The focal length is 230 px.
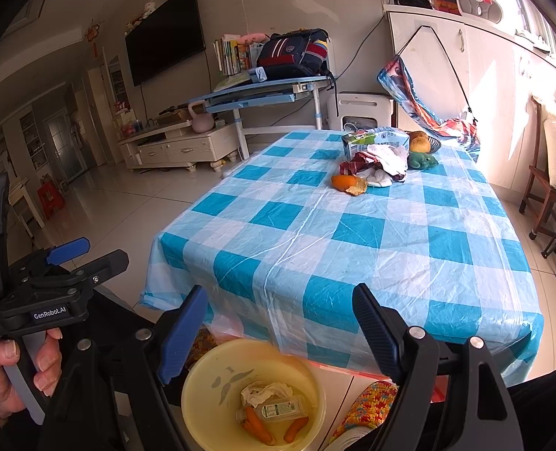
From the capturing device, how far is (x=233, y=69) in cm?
125.7

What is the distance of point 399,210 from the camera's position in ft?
0.881

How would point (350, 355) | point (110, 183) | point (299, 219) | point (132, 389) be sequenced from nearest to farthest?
point (132, 389) → point (350, 355) → point (299, 219) → point (110, 183)

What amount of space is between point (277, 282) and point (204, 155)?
157.9 centimetres

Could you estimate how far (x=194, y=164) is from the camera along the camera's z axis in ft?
5.668

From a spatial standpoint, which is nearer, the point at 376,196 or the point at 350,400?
the point at 376,196

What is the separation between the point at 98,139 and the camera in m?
3.187

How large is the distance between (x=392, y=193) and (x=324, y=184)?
10.8 cm

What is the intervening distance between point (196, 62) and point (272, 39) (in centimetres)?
99.6

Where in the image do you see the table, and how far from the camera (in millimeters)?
[354, 241], 236 millimeters

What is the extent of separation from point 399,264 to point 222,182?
1.081 feet

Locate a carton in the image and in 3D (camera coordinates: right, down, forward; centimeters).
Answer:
(357,143), at (13.8, -14.2, 35.9)

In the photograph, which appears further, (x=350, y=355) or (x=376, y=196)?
(x=376, y=196)

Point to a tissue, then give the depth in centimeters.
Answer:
(267, 393), 40.5 centimeters

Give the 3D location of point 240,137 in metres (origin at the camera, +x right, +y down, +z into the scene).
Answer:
(-0.275, -0.638, 1.550)

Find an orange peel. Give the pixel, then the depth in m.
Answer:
(348, 185), 0.314 m

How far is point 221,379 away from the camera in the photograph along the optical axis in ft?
1.156

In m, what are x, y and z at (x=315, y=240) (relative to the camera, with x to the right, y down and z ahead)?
(0.041, 0.016, 0.249)

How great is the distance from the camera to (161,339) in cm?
6.7

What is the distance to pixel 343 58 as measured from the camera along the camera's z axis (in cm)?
107.9

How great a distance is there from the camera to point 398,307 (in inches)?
6.34

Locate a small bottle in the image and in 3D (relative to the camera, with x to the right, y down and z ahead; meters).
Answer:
(282, 410), at (0.008, 0.392, 0.362)
